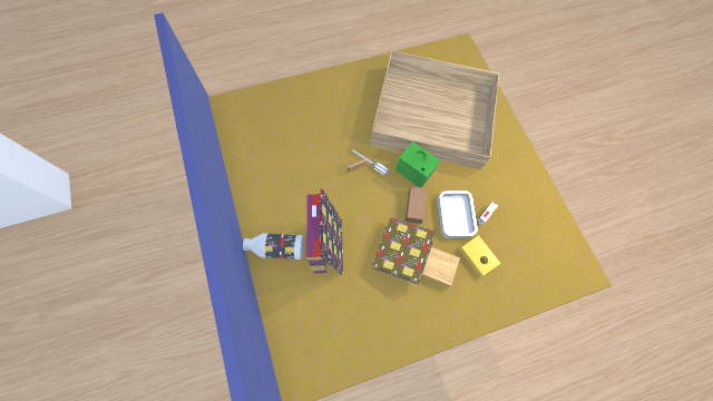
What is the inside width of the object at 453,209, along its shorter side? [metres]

0.075

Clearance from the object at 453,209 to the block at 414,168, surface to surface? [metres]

0.052

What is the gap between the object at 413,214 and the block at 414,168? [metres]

0.012

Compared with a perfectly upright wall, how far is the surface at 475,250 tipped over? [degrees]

89

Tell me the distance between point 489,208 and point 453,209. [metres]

0.092

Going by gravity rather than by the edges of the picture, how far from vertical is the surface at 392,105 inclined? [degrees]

90

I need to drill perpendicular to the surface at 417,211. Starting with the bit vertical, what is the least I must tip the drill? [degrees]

0

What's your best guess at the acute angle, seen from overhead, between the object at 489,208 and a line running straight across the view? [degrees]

49

